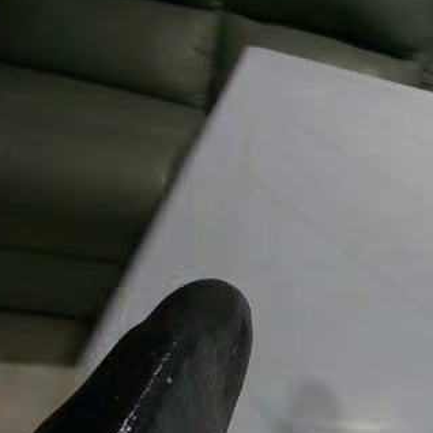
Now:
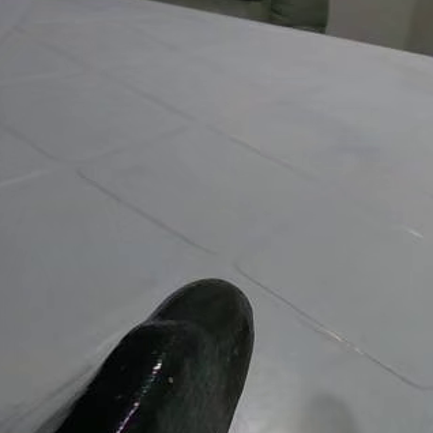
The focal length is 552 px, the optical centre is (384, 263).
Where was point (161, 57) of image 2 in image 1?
[375, 133]
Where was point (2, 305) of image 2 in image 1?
[335, 389]
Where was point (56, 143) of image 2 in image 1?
[325, 223]
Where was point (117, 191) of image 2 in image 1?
[385, 276]
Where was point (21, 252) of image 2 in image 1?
[333, 335]
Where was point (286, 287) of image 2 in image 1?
out of view
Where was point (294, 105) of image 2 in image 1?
out of view
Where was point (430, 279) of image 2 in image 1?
out of view
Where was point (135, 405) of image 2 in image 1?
on the gripper
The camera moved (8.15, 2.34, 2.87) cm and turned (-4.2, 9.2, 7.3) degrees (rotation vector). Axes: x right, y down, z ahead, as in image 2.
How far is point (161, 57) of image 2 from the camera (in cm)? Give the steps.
In image 1: (375, 133)
Lens distortion: small
With the camera's turn undone = (375, 133) rotated by (4.2, -9.2, -7.3) degrees = (265, 95)
Parallax in x = 265 - 161 = 104 px
Pixels from centre = 265 - 384 = -119 px
Depth = (focal length * move right - pixels from centre * move ahead) / parallax = (552 * 8.15 - (-119) * 2.87) / 104 = (4498.8 - (-341.53)) / 104 = 4840.33 / 104 = 46.5 cm
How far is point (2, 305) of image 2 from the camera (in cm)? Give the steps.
In image 1: (335, 389)
Lens distortion: too large to triangulate
Depth by eye: about 18.5 cm
